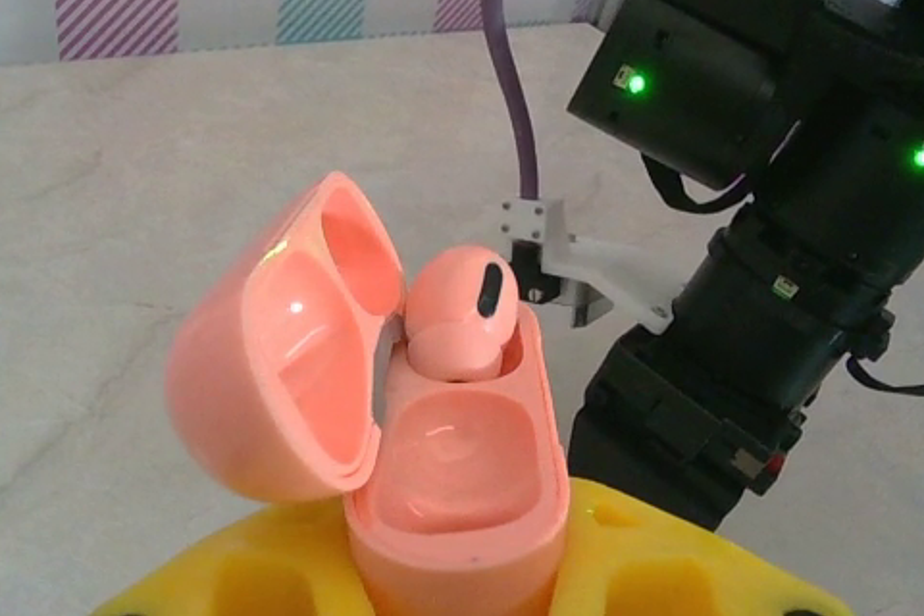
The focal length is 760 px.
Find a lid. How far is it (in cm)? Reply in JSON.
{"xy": [272, 357], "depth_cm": 6.6}
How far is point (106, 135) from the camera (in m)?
0.472
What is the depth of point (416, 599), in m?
0.065
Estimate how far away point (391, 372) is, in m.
0.090
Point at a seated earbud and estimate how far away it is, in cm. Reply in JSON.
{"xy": [461, 314], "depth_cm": 9.3}
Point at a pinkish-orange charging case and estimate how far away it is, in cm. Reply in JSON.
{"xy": [457, 491], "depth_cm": 7.2}
